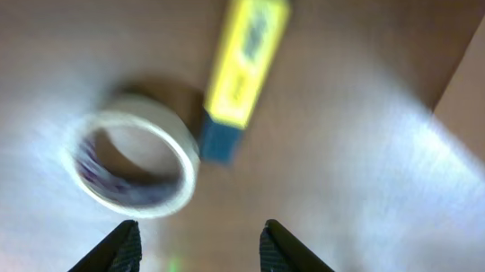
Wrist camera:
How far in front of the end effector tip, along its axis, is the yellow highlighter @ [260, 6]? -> 0.091 m.
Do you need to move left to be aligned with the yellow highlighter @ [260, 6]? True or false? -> False.
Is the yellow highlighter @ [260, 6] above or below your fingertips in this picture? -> Above.
